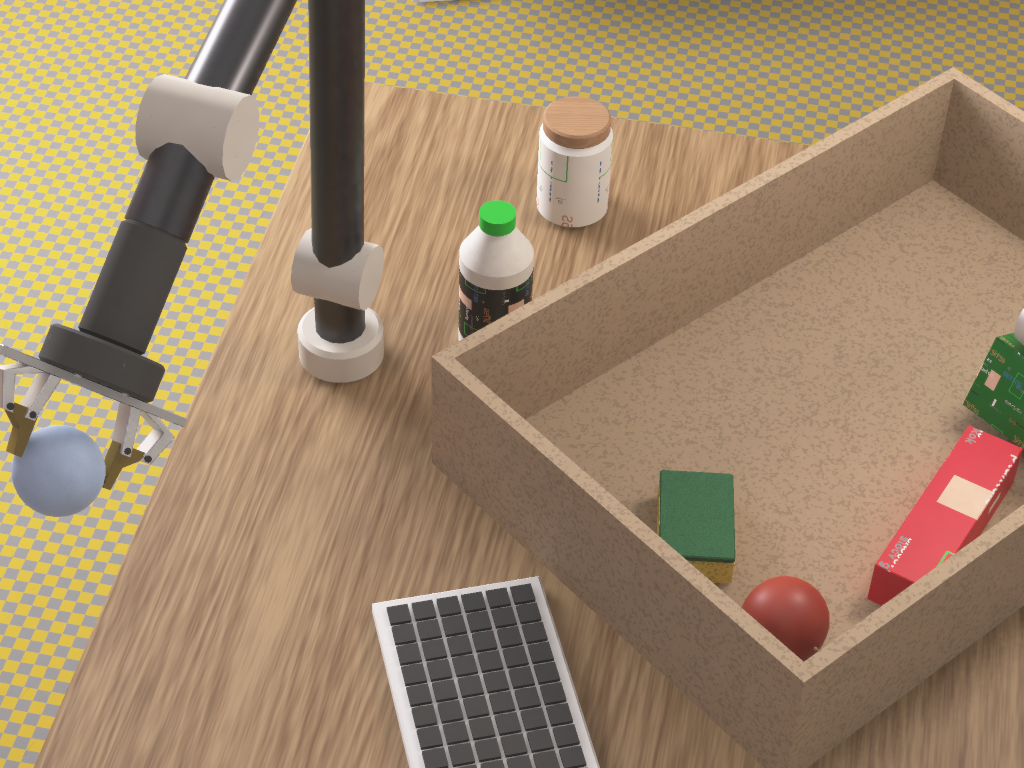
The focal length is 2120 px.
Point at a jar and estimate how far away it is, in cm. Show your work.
Pixel: (574, 162)
Edge pixels: (572, 227), (577, 96)
Apparent span = √((577 - 572)² + (227 - 96)²) = 131 px
Actual span ≈ 11.8 cm
Distance from the camera = focal length × actual span / apparent span = 2120 × 11.8 / 131 = 191.0 cm
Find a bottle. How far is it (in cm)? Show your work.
Pixel: (493, 269)
Edge pixels: (459, 270), (532, 270)
Apparent span = 532 - 459 = 73 px
Actual span ≈ 6.0 cm
Distance from the camera = focal length × actual span / apparent span = 2120 × 6.0 / 73 = 174.2 cm
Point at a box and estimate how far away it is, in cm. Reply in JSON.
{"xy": [947, 512], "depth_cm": 162.8}
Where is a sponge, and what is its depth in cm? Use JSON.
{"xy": [699, 520], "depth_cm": 163.0}
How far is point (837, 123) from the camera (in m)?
3.10
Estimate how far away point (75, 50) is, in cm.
318.5
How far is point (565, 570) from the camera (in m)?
1.61
